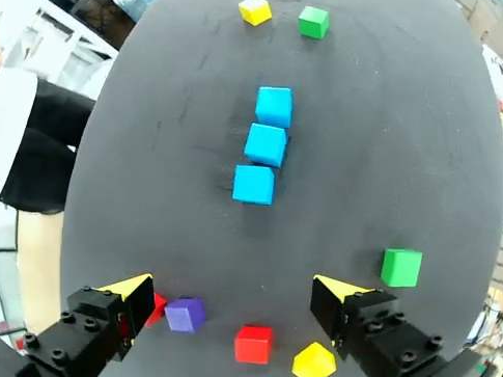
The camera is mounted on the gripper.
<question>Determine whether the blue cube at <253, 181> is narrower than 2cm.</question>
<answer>No</answer>
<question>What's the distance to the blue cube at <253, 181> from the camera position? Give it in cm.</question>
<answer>I'd say 18.7cm.</answer>
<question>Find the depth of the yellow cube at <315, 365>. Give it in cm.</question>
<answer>Roughly 15.0cm.</answer>
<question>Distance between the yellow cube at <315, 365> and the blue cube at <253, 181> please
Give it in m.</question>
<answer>About 0.185m.</answer>
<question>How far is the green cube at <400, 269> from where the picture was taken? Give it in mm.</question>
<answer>Close to 138mm.</answer>
